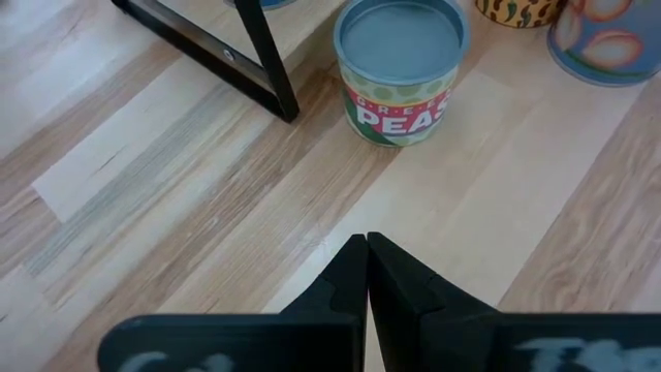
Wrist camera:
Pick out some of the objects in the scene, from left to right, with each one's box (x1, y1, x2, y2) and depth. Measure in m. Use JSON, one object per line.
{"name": "black metal wooden shelf", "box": [112, 0, 300, 123], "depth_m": 0.181}
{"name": "yellow patterned can", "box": [335, 0, 470, 147], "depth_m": 0.161}
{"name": "blue can with peaches", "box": [548, 0, 661, 86], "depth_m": 0.183}

